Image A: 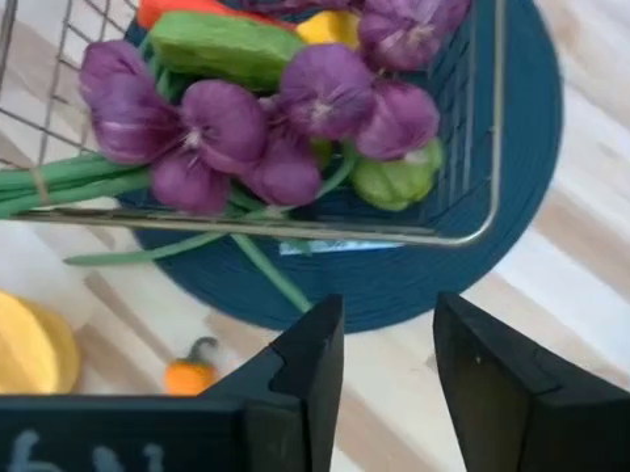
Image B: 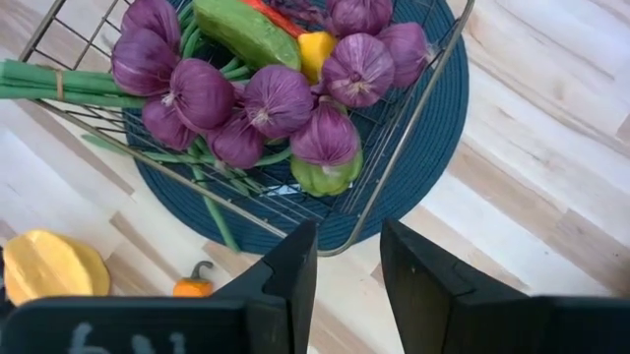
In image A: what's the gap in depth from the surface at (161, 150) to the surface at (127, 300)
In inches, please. 3.9
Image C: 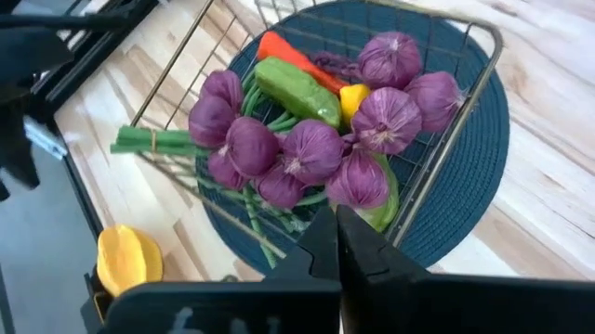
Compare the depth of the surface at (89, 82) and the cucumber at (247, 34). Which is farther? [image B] cucumber at (247, 34)
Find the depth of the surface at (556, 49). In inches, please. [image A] 13.3
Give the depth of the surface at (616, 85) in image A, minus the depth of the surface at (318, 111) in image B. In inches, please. 3.7
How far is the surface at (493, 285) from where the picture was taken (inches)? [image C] 1.4
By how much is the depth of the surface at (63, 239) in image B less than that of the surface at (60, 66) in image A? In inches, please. 3.7
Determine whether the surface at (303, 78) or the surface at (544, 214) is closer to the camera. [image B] surface at (303, 78)
